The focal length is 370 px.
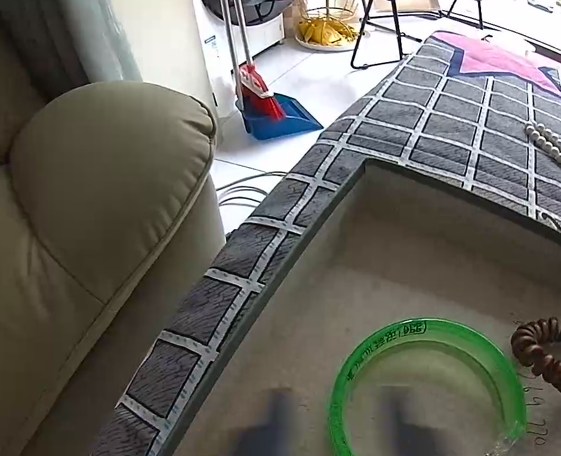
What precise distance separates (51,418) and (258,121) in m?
1.016

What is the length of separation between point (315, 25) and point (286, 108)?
87.1 centimetres

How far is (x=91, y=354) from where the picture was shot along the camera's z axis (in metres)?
0.364

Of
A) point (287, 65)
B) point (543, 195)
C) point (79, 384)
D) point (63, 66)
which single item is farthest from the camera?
point (287, 65)

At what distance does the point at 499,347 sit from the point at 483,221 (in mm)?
59

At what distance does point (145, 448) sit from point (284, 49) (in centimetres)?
190.9

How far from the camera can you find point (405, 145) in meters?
0.236

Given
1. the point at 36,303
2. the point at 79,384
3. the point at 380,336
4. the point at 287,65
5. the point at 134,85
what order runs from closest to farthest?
1. the point at 380,336
2. the point at 36,303
3. the point at 79,384
4. the point at 134,85
5. the point at 287,65

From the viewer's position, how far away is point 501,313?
143 millimetres

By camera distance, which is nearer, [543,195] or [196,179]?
[543,195]

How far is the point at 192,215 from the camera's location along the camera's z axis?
424 millimetres

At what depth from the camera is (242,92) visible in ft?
3.827

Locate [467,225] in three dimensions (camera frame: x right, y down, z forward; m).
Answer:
(0.086, -0.004, 0.158)

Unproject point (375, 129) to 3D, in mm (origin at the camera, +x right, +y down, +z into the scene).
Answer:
(65, -73, 252)

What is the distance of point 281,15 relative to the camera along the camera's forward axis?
1.673 metres

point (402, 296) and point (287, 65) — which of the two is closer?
point (402, 296)

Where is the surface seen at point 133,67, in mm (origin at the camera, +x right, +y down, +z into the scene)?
(-321, -356, 702)

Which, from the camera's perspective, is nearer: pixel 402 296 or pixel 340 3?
pixel 402 296

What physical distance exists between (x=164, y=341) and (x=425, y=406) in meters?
0.125

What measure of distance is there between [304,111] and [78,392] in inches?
42.67

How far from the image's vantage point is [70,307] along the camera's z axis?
0.331m

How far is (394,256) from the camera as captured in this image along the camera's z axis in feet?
0.560

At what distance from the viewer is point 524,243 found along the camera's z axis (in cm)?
14.5
